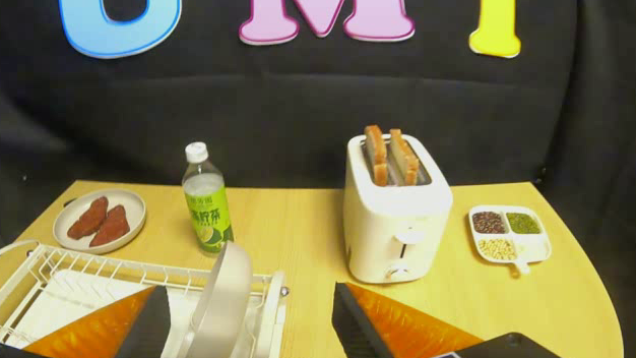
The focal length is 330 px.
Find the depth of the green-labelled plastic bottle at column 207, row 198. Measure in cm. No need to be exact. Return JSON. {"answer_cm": 44}
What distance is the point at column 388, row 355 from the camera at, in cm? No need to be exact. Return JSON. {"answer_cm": 9}
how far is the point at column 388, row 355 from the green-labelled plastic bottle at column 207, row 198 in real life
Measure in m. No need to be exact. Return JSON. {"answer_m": 0.39}
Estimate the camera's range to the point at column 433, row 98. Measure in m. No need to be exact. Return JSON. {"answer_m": 0.69}
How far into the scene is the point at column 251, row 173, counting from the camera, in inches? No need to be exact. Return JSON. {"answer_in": 29}
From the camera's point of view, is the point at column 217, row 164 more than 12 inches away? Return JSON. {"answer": true}
